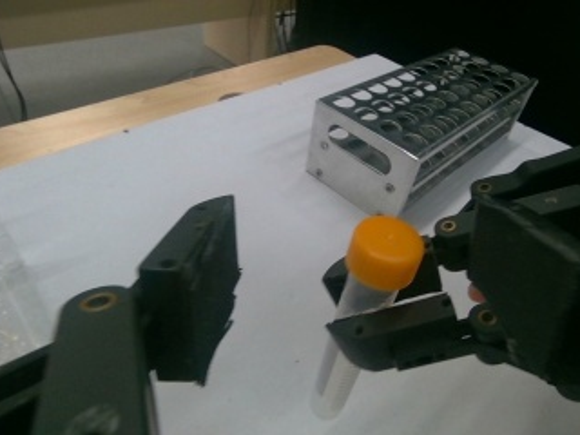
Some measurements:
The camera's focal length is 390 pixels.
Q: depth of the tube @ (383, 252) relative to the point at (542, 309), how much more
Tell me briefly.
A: Around 36 mm, I think.
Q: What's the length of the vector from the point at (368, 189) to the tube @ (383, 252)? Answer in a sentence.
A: The distance is about 220 mm.
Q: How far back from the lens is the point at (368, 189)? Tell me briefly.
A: Looks like 322 mm.
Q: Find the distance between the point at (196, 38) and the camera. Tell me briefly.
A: 2300 mm.
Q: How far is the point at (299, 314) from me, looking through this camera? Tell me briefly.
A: Close to 261 mm.
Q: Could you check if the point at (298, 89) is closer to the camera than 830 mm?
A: Yes.
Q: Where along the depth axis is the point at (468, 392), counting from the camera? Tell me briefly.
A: About 230 mm.
